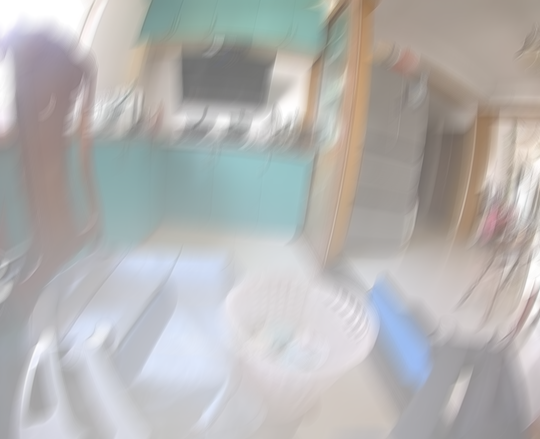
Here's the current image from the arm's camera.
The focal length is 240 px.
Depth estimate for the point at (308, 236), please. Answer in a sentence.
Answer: The picture puts the point at (308, 236) at a depth of 6.3 feet.
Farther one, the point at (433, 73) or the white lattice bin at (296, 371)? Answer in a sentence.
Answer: Out of the point at (433, 73) and the white lattice bin at (296, 371), the one further from the camera is the point at (433, 73).
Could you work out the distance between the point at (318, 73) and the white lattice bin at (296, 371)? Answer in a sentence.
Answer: From the point at (318, 73) to the white lattice bin at (296, 371) it is 7.7 feet.
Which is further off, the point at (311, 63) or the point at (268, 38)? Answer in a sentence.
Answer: Of the pair the point at (311, 63) and the point at (268, 38), the one farther out is the point at (311, 63).
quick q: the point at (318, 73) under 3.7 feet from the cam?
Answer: nope
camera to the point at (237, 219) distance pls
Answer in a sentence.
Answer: The z-distance from the camera to the point at (237, 219) is 6.7 feet.
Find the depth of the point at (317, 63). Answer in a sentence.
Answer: From the lens, the point at (317, 63) is about 6.5 feet away.
